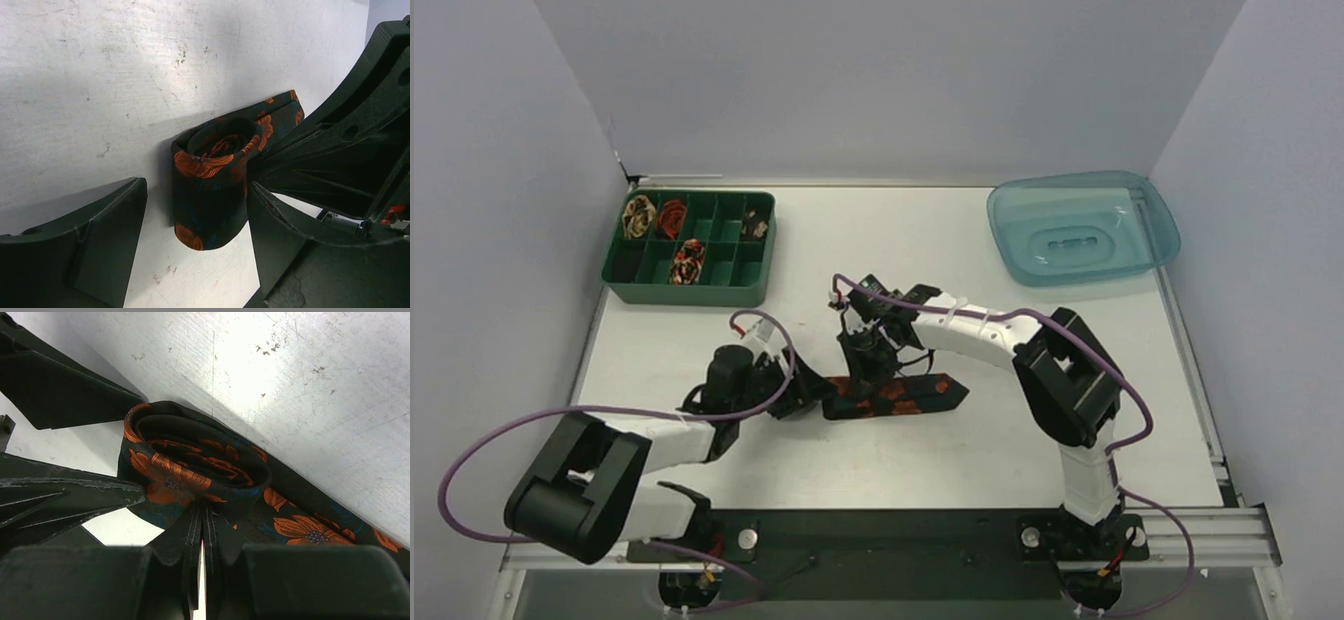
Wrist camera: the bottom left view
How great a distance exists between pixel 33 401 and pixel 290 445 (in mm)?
153

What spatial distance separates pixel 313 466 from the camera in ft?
0.46

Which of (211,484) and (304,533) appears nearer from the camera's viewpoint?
(211,484)

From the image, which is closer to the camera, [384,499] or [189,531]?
[189,531]

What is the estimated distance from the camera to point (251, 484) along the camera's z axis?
0.473 ft

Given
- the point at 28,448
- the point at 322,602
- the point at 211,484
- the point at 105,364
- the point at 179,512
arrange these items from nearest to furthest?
the point at 322,602 → the point at 211,484 → the point at 179,512 → the point at 105,364 → the point at 28,448

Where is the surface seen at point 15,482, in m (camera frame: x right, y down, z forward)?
(-0.073, 0.006, 0.097)

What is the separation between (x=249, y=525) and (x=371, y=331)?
12.2cm

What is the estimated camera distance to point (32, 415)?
158mm

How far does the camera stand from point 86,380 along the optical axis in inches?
5.69

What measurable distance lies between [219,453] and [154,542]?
7.8cm

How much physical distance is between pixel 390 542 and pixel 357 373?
0.10 m

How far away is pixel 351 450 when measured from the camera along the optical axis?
0.13 meters

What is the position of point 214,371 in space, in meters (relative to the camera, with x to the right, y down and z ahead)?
(0.006, -0.051, 0.138)

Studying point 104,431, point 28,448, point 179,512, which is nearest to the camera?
point 179,512

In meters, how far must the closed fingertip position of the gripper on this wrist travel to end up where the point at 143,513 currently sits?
0.04

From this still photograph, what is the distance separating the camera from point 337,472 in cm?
13.6

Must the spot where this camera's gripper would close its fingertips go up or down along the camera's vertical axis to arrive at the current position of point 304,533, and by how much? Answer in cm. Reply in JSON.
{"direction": "down", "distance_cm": 2.3}

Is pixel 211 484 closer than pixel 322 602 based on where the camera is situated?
No

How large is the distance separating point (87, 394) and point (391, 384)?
15.8cm

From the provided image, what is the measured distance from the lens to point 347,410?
0.12 m

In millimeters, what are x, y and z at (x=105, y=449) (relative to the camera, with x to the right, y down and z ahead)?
(-81, -13, 207)

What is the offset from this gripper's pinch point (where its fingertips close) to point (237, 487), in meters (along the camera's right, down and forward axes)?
(0.021, -0.007, -0.012)

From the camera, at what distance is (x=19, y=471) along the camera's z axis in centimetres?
9.4

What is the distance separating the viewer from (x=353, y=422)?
4.77 inches

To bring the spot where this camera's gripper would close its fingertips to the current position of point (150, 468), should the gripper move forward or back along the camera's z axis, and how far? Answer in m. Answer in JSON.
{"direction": "back", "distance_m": 0.023}

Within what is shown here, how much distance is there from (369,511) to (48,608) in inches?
6.14
